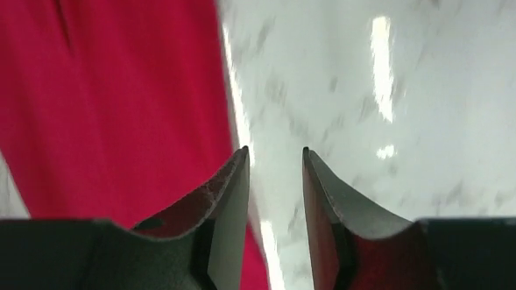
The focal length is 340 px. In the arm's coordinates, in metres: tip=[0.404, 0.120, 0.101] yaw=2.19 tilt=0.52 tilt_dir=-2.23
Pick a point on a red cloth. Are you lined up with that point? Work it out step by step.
Red cloth: at (114, 109)
Where the gripper would land: (296, 92)
Gap right in the image ≈ -0.131 m
Gap up in the image ≈ -0.016 m
Image right, in the arm's axes = (cos(yaw), sin(yaw)) = (cos(2.19), sin(2.19)) = (-0.580, 0.814)
Image up, in the arm's axes = (-sin(yaw), cos(yaw)) = (-0.814, -0.580)
Move = gap right × image right + gap up × image up = -0.131 × (-0.580, 0.814) + (-0.016) × (-0.814, -0.580) = (0.089, -0.097) m
Target = tip + move = (0.404, 0.120) + (0.089, -0.097) = (0.493, 0.023) m
Distance to move = √(0.089² + (-0.097)²) = 0.132 m
Lined up (within 0.02 m)? 0.132 ≥ 0.02, so no
